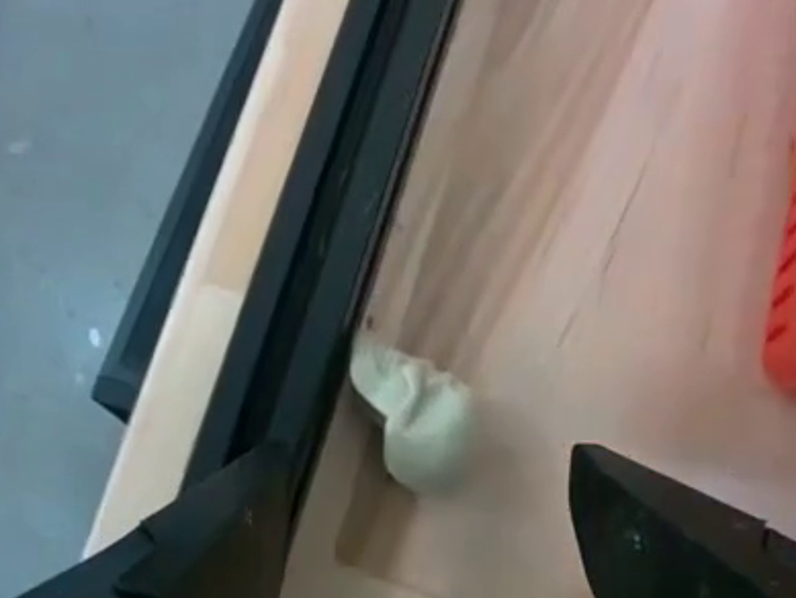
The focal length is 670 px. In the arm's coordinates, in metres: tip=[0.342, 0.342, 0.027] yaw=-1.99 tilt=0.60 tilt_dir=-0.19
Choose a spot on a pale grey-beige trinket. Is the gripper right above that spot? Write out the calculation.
Pale grey-beige trinket: at (414, 416)
Going straight down, the gripper lands at: (440, 478)
Error right in the image: about -0.005 m
Error up in the image: about 0.011 m
Image right, in the arm's axes = (cos(yaw), sin(yaw)) = (cos(-1.99), sin(-1.99)) = (-0.407, -0.913)
Image up, in the arm's axes = (-sin(yaw), cos(yaw)) = (0.913, -0.407)
Move = error right * image right + error up * image up = -0.005 * (-0.407, -0.913) + 0.011 * (0.913, -0.407) = (0.012, 0.000) m
Goal = tip + move = (0.342, 0.342) + (0.012, 0.000) = (0.354, 0.342) m
Length of the move = sqrt(0.012^2 + 0.000^2) = 0.012 m
Lined up (within 0.02 m)? 0.012 < 0.02, so yes
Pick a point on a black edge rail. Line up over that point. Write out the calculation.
Black edge rail: at (357, 226)
Going straight down, the gripper lands at: (440, 478)
Error right in the image: about -0.014 m
Error up in the image: about 0.047 m
Image right, in the arm's axes = (cos(yaw), sin(yaw)) = (cos(-1.99), sin(-1.99)) = (-0.407, -0.913)
Image up, in the arm's axes = (-sin(yaw), cos(yaw)) = (0.913, -0.407)
Move = error right * image right + error up * image up = -0.014 * (-0.407, -0.913) + 0.047 * (0.913, -0.407) = (0.049, -0.006) m
Goal = tip + move = (0.342, 0.342) + (0.049, -0.006) = (0.391, 0.336) m
Length of the move = sqrt(0.049^2 + (-0.006)^2) = 0.049 m
Lined up already (within 0.02 m)? 0.049 >= 0.02, so no
